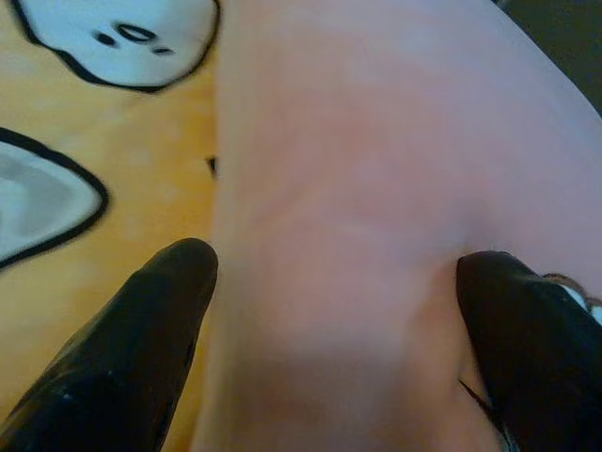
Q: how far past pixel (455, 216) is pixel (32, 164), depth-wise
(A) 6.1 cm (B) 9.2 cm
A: A
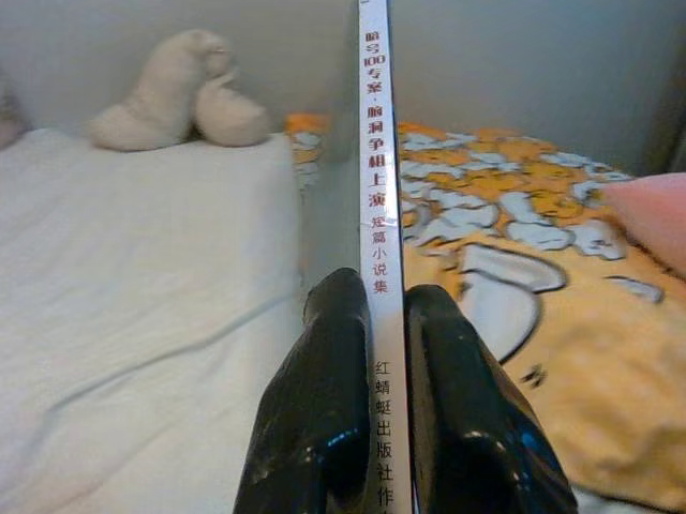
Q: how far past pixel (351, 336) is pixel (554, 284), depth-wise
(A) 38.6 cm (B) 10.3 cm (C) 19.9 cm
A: A
